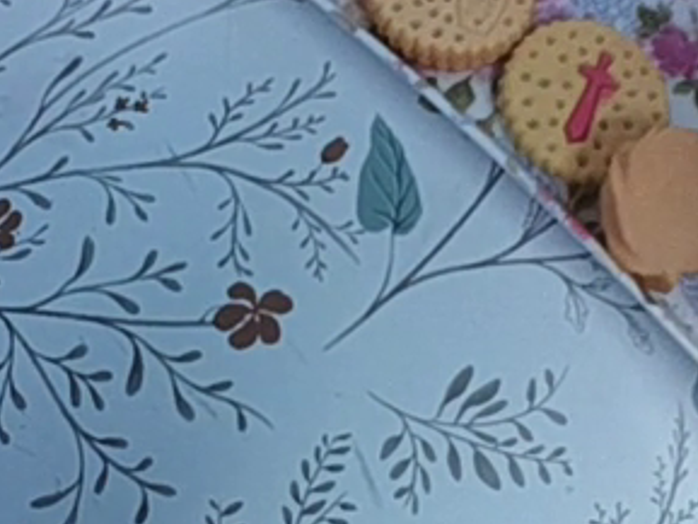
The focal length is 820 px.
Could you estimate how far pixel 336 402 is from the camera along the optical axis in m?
0.204

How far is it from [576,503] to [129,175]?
146 millimetres

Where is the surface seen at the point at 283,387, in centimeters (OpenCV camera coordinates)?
(-1.6, 3.1, 20.4)

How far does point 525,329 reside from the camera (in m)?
0.210

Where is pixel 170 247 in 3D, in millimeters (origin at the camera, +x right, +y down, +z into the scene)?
(-47, -4, 212)

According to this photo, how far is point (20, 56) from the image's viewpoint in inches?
8.84

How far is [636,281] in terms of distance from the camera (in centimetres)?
20.7

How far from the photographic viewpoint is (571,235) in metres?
0.216

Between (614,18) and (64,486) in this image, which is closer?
(64,486)

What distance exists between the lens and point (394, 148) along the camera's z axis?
22.0cm

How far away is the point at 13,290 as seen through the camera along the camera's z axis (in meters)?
0.208

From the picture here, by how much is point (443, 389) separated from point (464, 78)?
8.5 centimetres

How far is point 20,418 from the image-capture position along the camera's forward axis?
20.0 centimetres

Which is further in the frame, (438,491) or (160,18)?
(160,18)

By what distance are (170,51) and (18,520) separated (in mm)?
135

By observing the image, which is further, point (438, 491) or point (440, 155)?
point (440, 155)

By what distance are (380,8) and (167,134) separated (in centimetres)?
6.7

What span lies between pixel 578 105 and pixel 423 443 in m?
0.099

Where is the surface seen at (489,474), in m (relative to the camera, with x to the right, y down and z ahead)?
(0.036, 0.053, 0.201)

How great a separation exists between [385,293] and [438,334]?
0.017m

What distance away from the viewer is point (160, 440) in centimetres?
20.0
